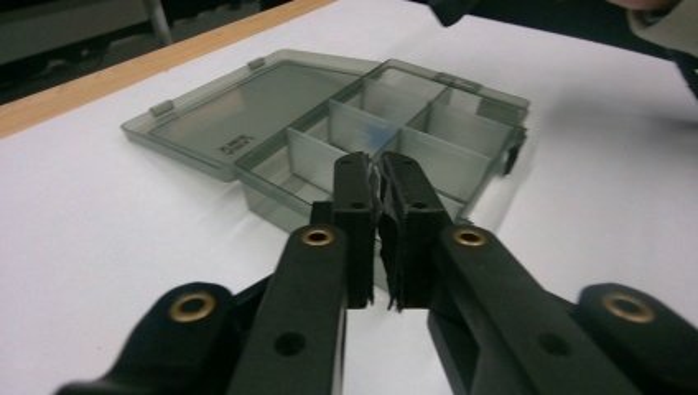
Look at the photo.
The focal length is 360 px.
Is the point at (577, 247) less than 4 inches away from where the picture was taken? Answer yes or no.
no

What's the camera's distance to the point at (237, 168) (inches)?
8.6

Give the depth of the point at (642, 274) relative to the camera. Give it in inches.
8.7

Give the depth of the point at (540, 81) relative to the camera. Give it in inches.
16.3

